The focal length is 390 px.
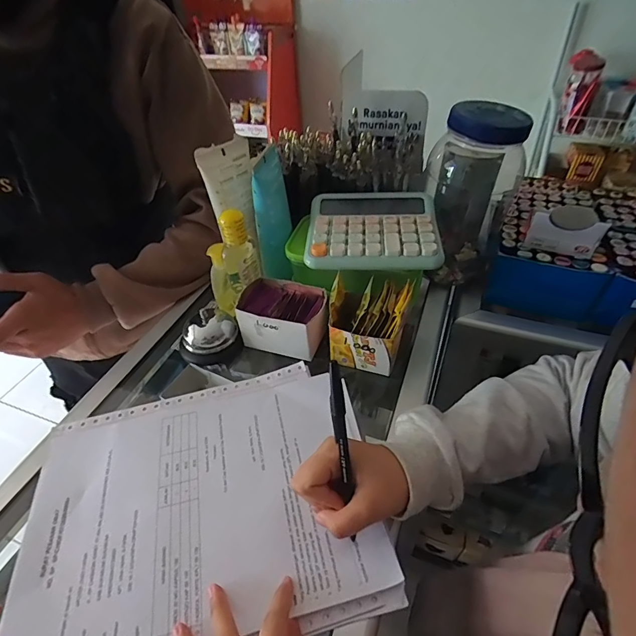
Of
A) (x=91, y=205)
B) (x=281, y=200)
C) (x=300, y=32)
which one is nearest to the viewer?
(x=281, y=200)

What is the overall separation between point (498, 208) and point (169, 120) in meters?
0.508

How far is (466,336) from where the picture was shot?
0.529 metres

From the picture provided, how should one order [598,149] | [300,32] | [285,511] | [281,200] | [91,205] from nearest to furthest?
[285,511] → [281,200] → [91,205] → [598,149] → [300,32]

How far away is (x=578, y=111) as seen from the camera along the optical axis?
1.479 m

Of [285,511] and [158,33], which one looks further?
[158,33]

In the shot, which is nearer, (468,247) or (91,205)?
(91,205)

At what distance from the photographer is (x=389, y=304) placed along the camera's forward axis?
1.310 feet

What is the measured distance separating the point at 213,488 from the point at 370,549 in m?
0.147

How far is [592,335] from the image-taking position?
48.1cm

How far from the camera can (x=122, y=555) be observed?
1.048ft

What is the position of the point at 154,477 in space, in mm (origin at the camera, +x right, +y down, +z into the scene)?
(-154, 150, 365)

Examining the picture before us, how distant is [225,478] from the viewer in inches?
14.25

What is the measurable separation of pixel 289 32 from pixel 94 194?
70.34 inches

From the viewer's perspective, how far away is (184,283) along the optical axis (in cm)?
56.5

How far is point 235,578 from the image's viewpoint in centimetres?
30.5

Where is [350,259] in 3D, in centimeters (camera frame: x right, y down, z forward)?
(3.5, -6.3, 41.6)

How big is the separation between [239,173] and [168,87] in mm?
222

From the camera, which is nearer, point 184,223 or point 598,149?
point 184,223

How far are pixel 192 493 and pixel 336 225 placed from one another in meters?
0.313

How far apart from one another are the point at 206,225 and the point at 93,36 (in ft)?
0.882

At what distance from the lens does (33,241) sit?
0.560m

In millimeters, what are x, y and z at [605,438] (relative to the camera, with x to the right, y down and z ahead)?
(242, 101, 327)
